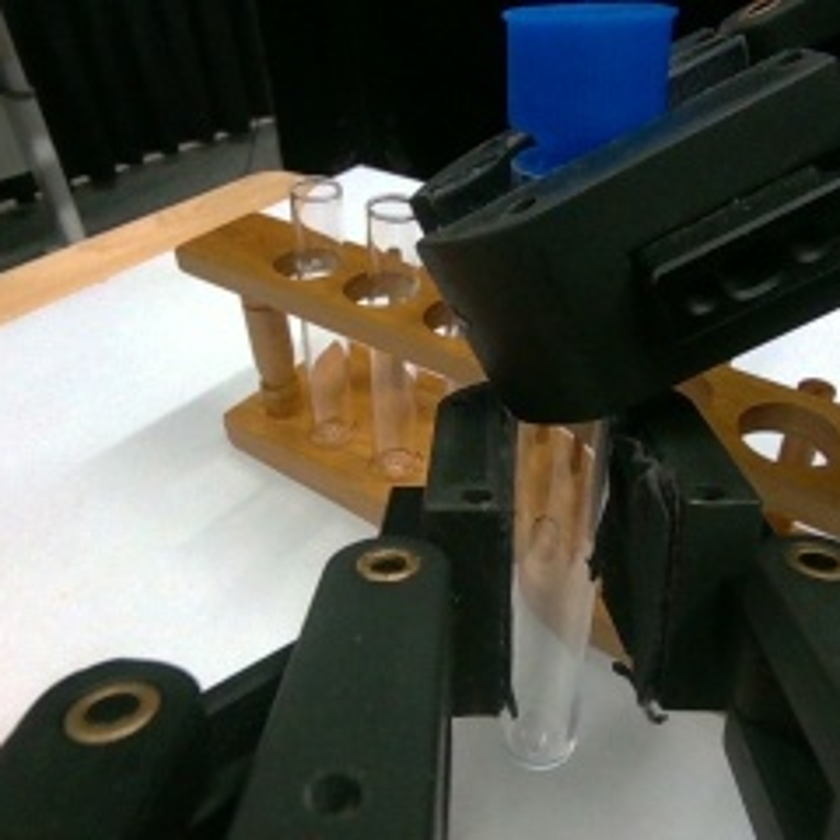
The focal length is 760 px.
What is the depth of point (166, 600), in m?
0.242
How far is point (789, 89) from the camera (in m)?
0.065
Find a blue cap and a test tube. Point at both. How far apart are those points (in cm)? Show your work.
Blue cap: at (586, 47), depth ≈ 6.3 cm
Test tube: at (561, 449), depth ≈ 8.2 cm
Gap across the image ≈ 3.4 cm
Depth gap = 8.2 − 6.3 = 1.9 cm
Distance = √(gap across the image² + depth gap²) = √(3.4² + 1.9²) = 3.9 cm
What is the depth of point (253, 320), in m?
0.263
